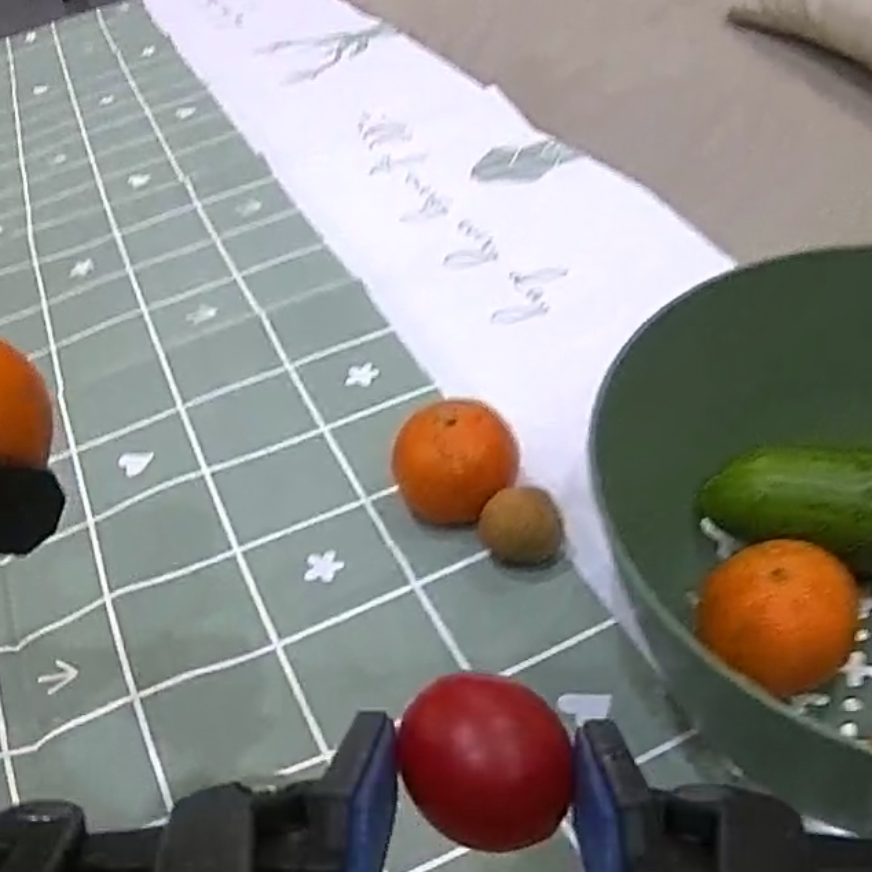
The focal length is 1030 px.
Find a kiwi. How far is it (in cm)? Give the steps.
Pixel: (521, 526)
Endpoints: (476, 526), (563, 526)
Size in pixels = 563 − 476 = 87 px
Actual size ≈ 2.8 cm
Depth = focal length × actual size / size in pixels = 1030 × 2.8 / 87 = 33.1 cm
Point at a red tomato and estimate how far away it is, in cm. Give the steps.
Pixel: (487, 759)
Endpoints: (482, 851), (488, 674)
Size in pixels = √((488 − 482)² + (851 − 674)²) = 177 px
Actual size ≈ 2.4 cm
Depth = focal length × actual size / size in pixels = 1030 × 2.4 / 177 = 14.0 cm
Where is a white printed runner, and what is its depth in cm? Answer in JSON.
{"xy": [505, 234], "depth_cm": 49.9}
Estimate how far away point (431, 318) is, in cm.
45.4
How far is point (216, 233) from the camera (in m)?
0.539
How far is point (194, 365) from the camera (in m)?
0.447
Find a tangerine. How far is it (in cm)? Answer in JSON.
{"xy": [453, 461], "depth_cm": 33.9}
